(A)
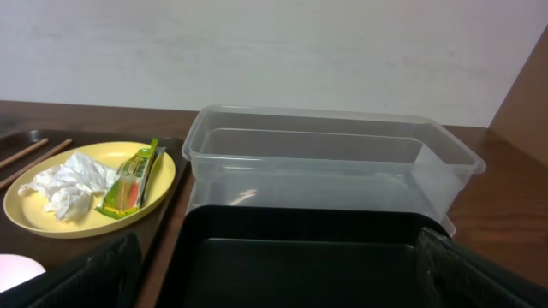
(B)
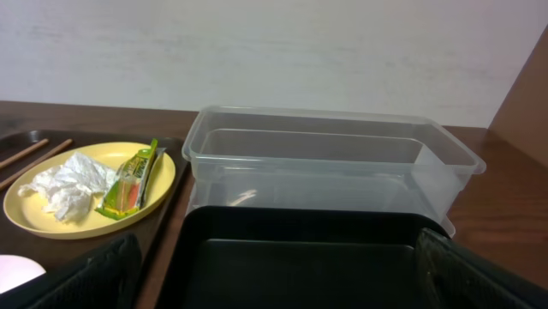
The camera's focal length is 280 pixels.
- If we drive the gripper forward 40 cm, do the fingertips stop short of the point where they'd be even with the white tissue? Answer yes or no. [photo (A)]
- no
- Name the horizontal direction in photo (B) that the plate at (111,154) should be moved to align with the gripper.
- right
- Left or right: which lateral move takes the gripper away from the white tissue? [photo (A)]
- right
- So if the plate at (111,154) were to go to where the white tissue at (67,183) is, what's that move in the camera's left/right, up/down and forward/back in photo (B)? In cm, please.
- left: 0.2 cm, down: 3.5 cm, back: 8.8 cm
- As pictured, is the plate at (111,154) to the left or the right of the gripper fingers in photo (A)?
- left
